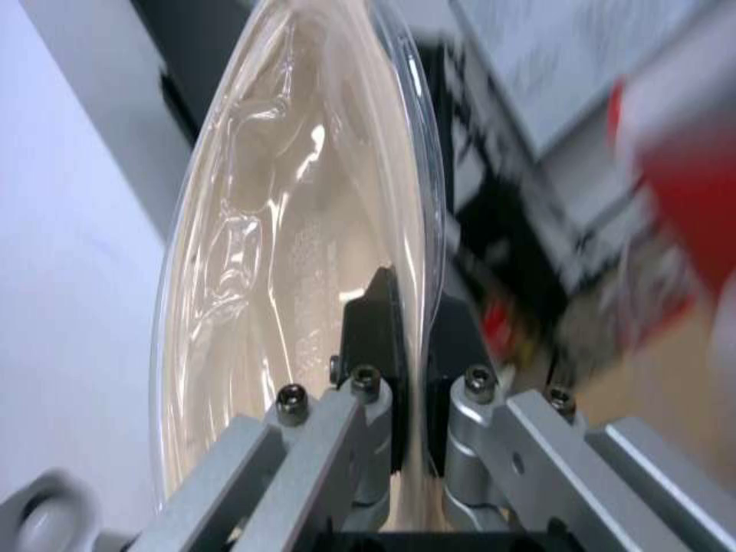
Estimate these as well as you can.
the spot at pixel <598, 77> camera range ... 1.94 m
the spot at pixel <668, 380> camera distance ... 0.47 m
the spot at pixel <72, 208> vs the spot at pixel <576, 162> closest ... the spot at pixel <72, 208>
lens-to-spot at pixel <543, 191> distance ... 2.23 m
